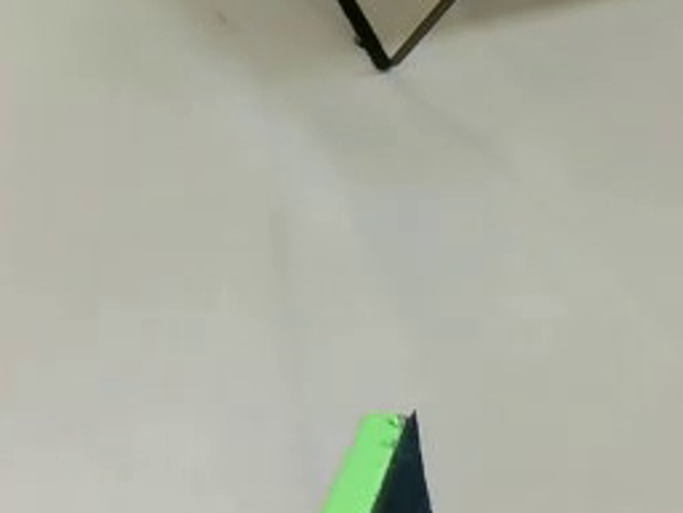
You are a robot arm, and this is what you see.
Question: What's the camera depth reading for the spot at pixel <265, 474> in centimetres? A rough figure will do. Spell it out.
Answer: forty-four centimetres

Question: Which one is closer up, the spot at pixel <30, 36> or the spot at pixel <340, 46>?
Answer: the spot at pixel <30, 36>

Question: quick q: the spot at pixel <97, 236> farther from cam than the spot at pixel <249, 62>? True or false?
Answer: false

